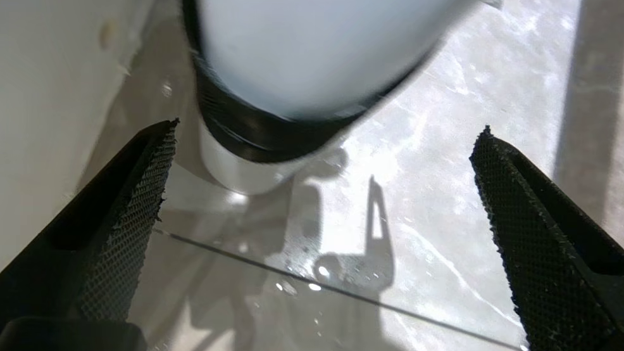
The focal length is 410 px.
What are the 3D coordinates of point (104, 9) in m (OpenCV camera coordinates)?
(-0.112, -0.089, 0.207)

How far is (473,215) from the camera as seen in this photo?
29.3 centimetres

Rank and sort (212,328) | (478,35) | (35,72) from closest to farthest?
(35,72) → (212,328) → (478,35)

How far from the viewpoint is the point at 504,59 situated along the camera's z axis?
1.052ft

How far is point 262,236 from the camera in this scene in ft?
0.86

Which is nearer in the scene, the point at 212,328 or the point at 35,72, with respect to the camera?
the point at 35,72

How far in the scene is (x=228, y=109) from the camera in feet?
0.34

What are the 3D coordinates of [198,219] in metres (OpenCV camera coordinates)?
(-0.073, 0.028, 0.256)

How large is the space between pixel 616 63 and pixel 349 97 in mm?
292

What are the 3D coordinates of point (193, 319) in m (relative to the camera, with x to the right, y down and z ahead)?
(-0.073, 0.088, 0.247)

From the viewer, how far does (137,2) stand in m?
0.24

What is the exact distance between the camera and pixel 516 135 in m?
0.31

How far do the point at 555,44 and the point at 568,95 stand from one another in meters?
0.04

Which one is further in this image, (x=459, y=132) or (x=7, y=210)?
(x=459, y=132)

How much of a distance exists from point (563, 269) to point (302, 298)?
198 millimetres

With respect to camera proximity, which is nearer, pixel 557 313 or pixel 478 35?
pixel 557 313

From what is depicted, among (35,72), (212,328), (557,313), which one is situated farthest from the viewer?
(212,328)

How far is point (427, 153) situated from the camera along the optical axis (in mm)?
296

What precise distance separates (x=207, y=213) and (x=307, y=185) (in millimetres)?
68

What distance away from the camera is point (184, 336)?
24.5cm

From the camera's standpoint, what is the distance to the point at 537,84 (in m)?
0.32

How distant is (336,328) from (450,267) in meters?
0.09

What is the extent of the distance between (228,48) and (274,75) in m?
0.01
